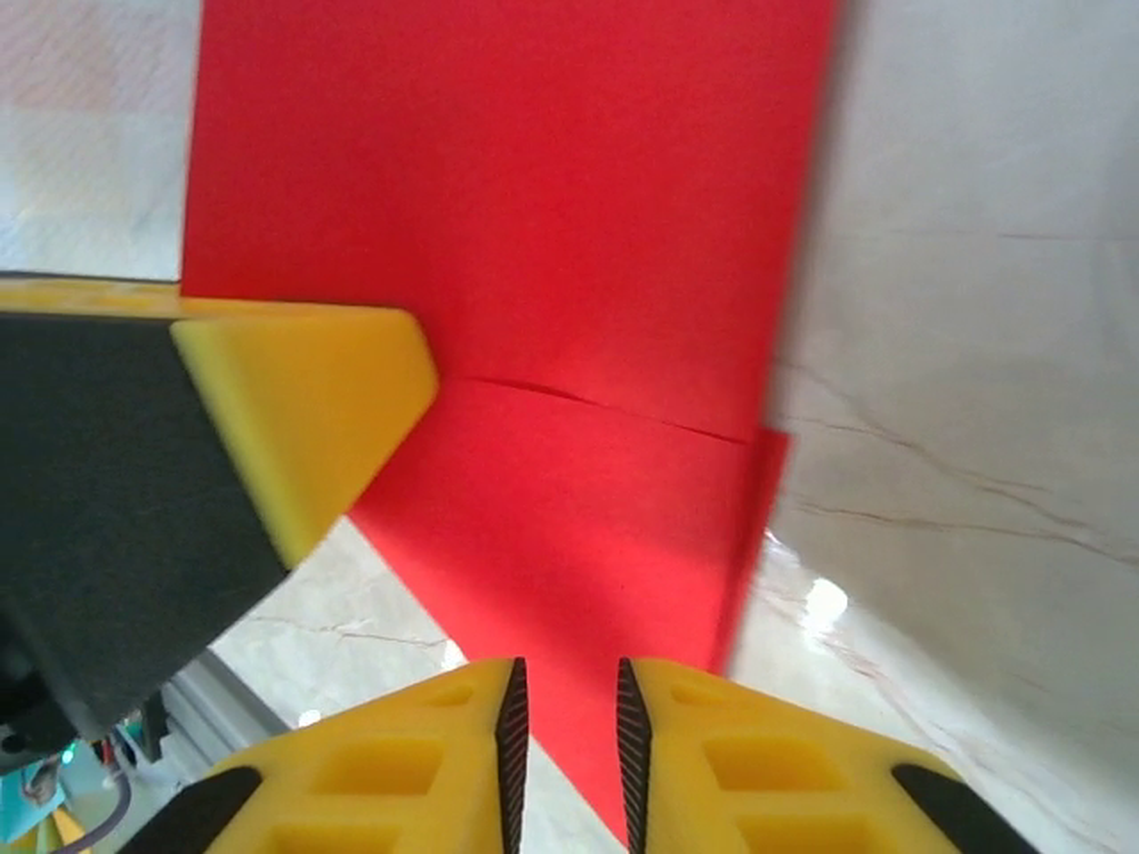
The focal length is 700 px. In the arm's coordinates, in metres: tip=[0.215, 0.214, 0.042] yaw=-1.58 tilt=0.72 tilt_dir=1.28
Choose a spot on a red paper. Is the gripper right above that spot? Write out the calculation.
Red paper: pixel (572, 534)
Spot straight below the gripper: (696, 599)
Gap right in the image ≈ -0.022 m
Gap up in the image ≈ 0.007 m
Image right, in the arm's axes = (cos(yaw), sin(yaw)) = (cos(-1.58), sin(-1.58)) = (-0.009, -1.000)
Image up, in the arm's axes = (-sin(yaw), cos(yaw)) = (1.000, -0.009)
Move = gap right × image right + gap up × image up = -0.022 × (-0.009, -1.000) + 0.007 × (1.000, -0.009) = (0.007, 0.022) m
Goal = tip + move = (0.215, 0.214) + (0.007, 0.022) = (0.222, 0.236) m
Length of the move = √(0.007² + 0.022²) = 0.023 m
Lined up (within 0.02 m)? 0.023 ≥ 0.02, so no
